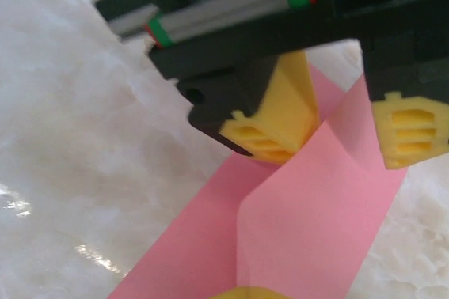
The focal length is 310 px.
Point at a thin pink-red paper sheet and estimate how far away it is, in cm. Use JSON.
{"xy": [291, 229], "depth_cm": 16.5}
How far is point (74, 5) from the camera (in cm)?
17.0
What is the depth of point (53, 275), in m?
0.129
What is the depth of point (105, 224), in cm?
14.2
